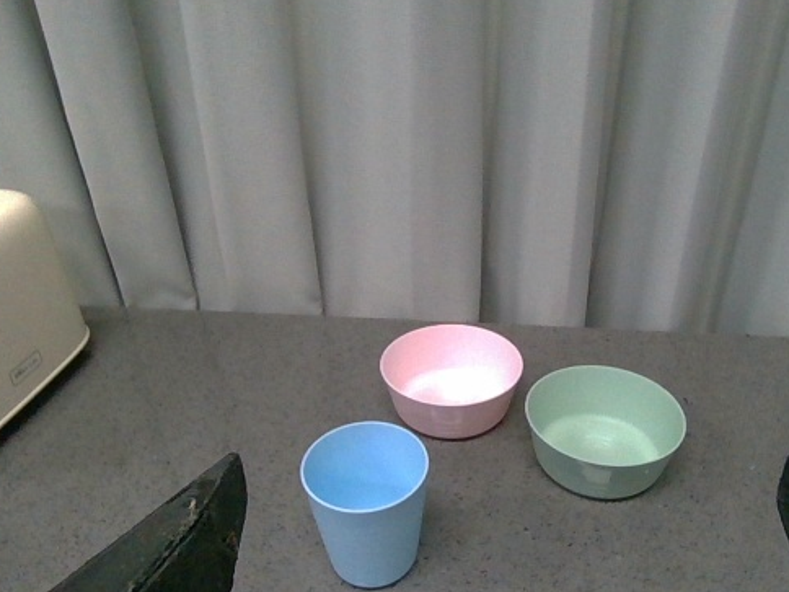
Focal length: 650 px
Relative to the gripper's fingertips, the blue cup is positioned 64 millimeters left, 237 millimeters down and 256 millimeters forward.
